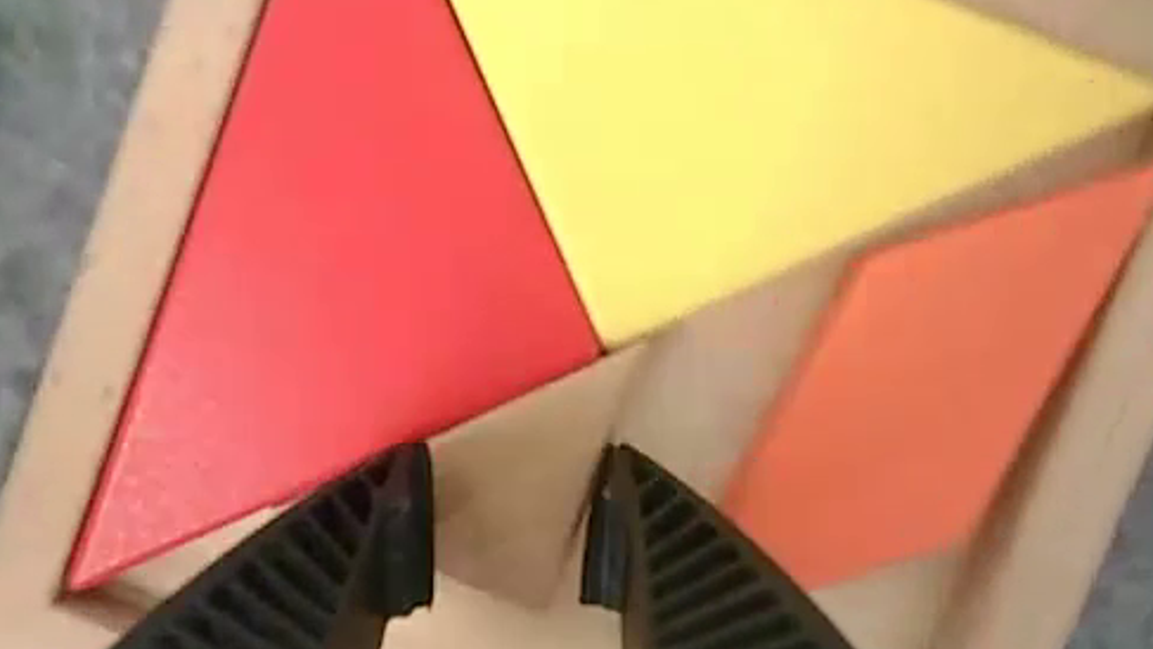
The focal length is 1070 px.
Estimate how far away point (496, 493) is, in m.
0.131
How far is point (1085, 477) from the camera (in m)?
0.126
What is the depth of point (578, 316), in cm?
12.6
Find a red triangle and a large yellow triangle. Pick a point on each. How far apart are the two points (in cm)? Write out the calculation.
Red triangle: pixel (370, 287), depth ≈ 12.6 cm
Large yellow triangle: pixel (728, 98), depth ≈ 12.2 cm
Gap in the image plane ≈ 4.6 cm
Depth gap = 12.6 - 12.2 = 0.4 cm
Straight-line distance = √(gap in the image plane² + depth gap²) = √(4.6² + 0.4²) = 4.6 cm
